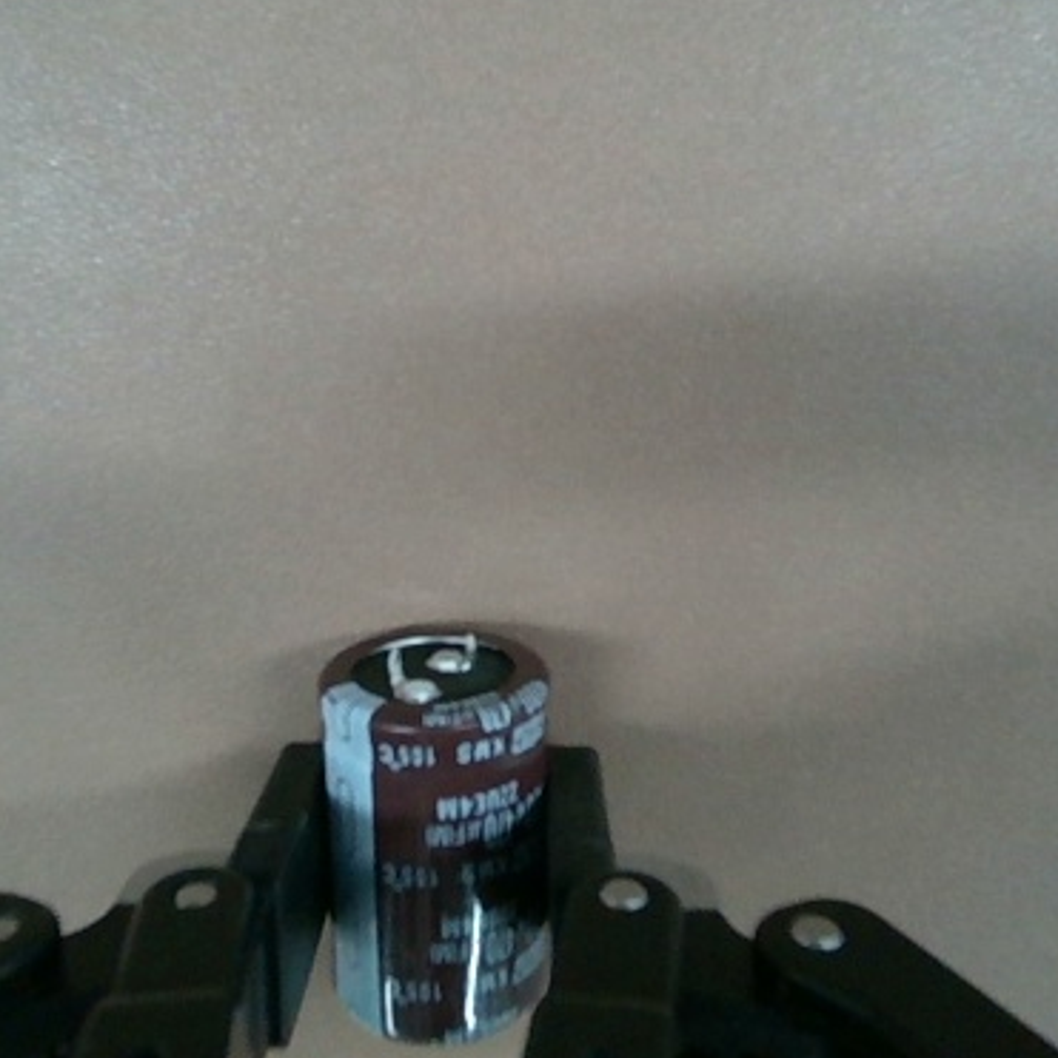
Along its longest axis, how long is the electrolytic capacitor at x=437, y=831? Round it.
5cm
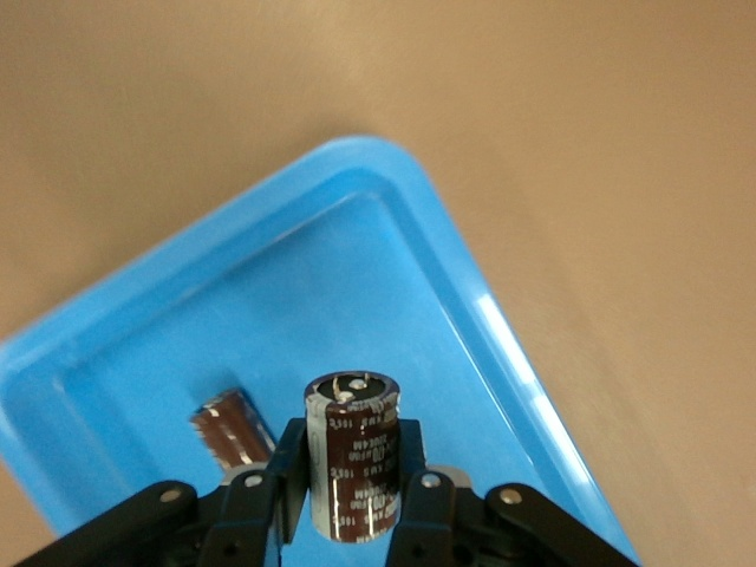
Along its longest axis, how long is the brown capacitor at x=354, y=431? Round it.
5cm
